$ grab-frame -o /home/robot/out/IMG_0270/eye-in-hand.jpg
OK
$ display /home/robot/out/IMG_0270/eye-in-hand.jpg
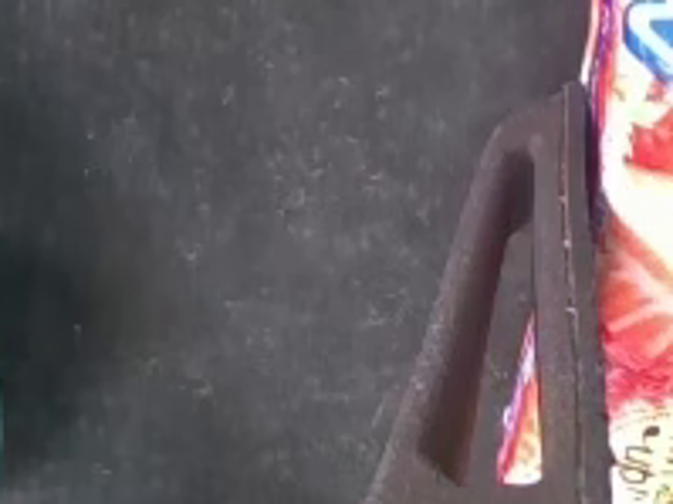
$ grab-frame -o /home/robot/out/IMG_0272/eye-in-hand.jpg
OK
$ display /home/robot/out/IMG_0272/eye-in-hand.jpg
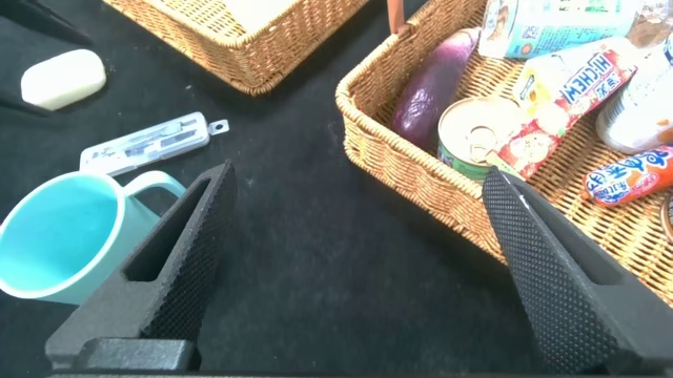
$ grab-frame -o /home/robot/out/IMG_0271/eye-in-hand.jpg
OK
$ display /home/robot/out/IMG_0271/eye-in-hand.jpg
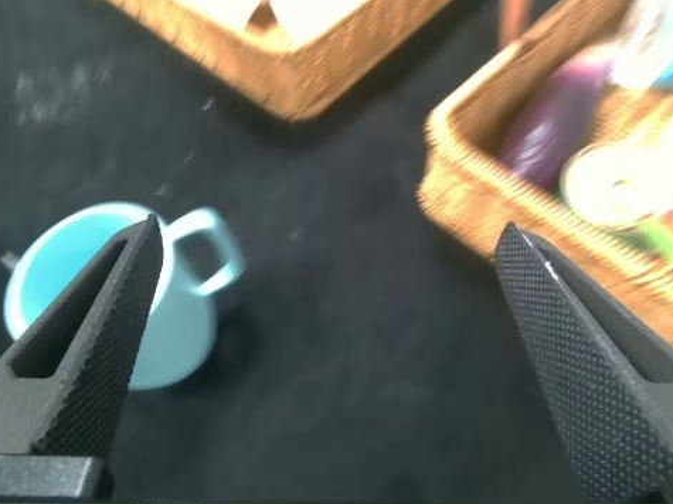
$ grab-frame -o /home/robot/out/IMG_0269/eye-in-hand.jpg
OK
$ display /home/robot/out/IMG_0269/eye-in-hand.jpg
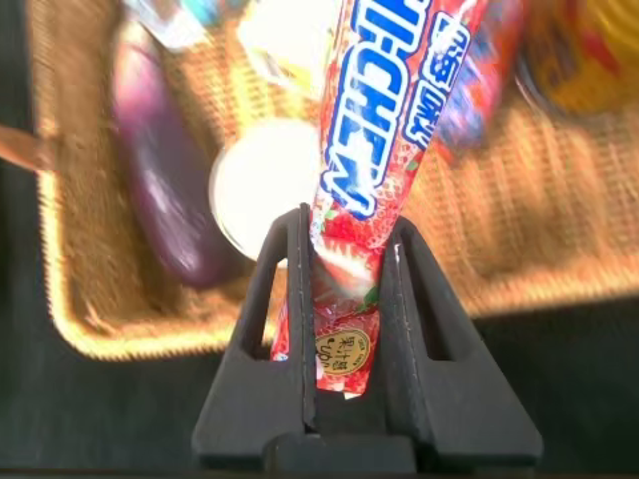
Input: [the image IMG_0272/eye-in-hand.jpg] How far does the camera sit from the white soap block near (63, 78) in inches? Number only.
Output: 14.9
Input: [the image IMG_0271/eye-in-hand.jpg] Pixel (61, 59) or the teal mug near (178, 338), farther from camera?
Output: pixel (61, 59)
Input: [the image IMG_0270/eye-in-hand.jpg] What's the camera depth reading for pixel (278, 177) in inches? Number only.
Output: 5.3
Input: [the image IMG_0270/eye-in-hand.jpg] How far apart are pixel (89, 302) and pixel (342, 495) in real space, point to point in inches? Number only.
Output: 1.6
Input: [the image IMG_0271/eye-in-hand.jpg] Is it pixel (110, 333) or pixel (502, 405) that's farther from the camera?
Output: pixel (502, 405)
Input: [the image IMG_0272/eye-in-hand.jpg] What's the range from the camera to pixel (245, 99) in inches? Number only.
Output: 14.2
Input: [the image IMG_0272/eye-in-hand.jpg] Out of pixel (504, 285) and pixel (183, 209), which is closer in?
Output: pixel (183, 209)
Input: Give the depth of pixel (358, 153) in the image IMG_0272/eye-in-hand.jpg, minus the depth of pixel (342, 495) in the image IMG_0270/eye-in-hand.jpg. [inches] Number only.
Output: 5.7
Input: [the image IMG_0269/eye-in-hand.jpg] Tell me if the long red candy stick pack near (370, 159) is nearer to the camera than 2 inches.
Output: No
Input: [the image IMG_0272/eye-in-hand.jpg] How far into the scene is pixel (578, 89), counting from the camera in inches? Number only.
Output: 9.1
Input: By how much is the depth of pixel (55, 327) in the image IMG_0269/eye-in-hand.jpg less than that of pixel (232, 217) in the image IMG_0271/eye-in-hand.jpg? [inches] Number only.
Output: 3.0
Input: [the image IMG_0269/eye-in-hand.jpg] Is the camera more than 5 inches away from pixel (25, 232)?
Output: Yes
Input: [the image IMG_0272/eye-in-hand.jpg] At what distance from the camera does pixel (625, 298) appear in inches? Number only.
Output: 2.9
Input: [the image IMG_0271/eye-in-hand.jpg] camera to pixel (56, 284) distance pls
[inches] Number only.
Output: 8.9
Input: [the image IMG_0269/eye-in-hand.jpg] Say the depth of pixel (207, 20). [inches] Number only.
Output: 9.7
